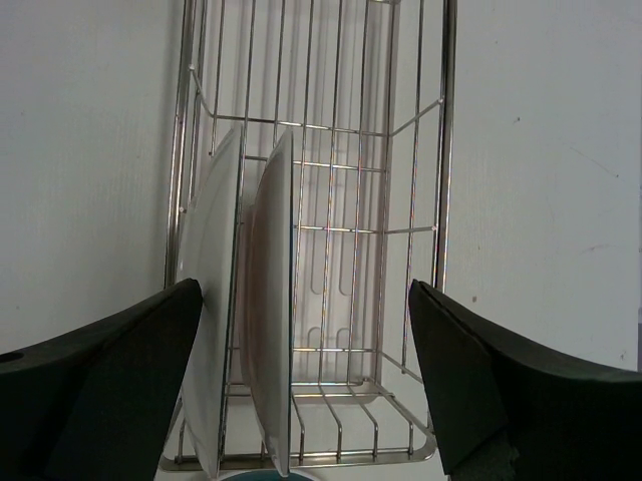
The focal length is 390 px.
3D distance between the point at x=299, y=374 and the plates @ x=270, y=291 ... 24.2 cm
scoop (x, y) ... can't see any scoop
